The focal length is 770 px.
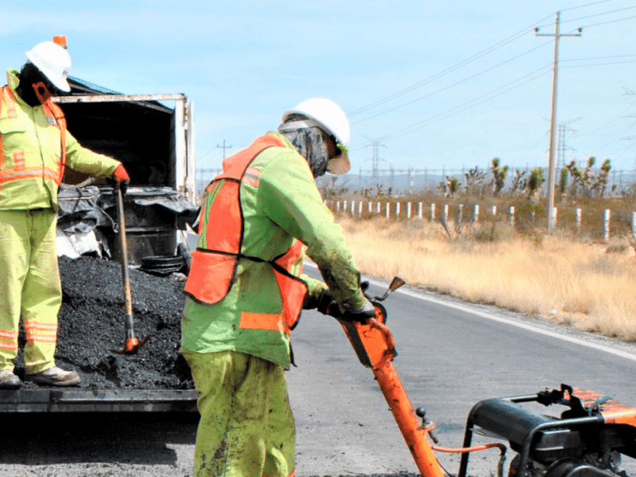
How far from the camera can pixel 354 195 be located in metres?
63.4

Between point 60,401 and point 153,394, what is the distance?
0.48 meters

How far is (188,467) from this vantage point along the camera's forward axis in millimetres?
4129

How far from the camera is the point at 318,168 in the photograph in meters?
2.99

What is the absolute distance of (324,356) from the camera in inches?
291

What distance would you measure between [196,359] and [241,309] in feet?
0.80

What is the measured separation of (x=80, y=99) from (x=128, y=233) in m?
1.52

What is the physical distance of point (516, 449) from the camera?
292 centimetres

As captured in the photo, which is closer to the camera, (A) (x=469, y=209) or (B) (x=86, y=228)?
(B) (x=86, y=228)

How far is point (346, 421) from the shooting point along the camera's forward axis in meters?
5.10

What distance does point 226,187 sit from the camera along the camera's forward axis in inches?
107

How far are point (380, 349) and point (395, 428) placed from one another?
234cm

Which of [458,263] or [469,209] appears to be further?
[469,209]

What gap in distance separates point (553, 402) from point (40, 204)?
2.97 m

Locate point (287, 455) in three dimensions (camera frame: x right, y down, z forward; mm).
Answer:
(-117, 843, 2987)

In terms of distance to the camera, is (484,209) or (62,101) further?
(484,209)

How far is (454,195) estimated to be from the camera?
176 ft

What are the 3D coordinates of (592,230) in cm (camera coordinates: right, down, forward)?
(1043, -30, 2919)

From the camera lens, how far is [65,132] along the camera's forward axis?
4739 mm

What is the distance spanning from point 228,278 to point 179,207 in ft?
18.3

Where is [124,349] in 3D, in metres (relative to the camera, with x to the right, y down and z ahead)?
(-1.27, 0.73, 5.06)

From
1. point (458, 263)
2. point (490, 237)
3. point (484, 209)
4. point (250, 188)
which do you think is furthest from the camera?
point (484, 209)

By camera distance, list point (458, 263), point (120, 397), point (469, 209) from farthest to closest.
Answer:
point (469, 209), point (458, 263), point (120, 397)
